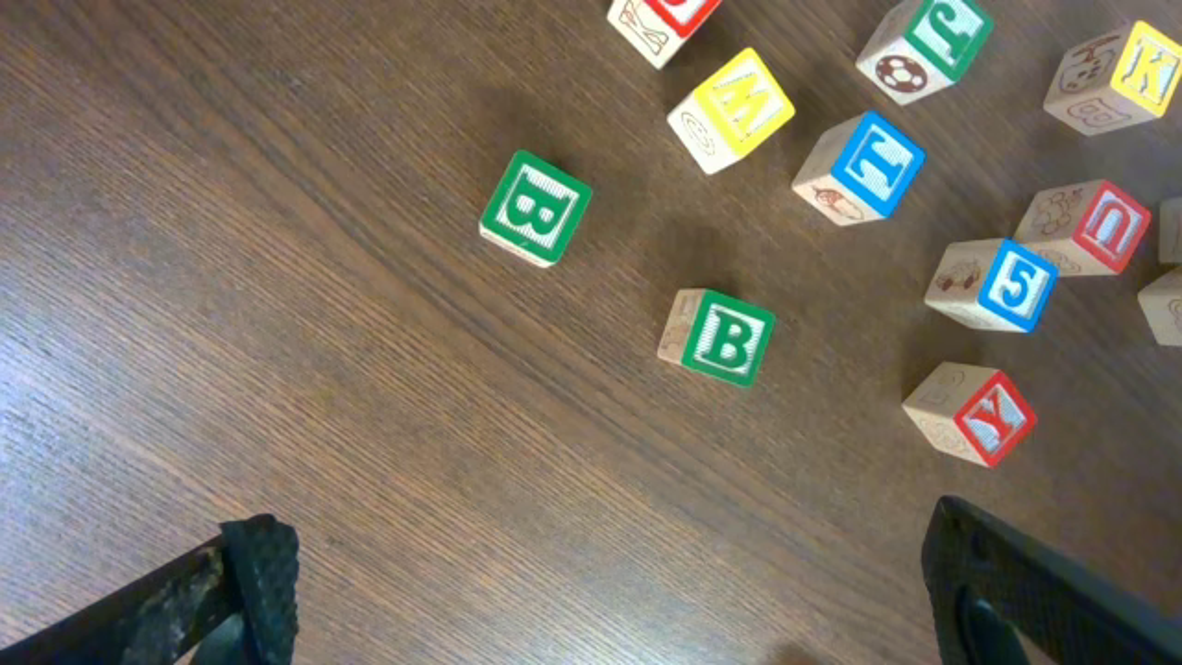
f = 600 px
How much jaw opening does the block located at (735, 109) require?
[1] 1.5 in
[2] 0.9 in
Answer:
[1]
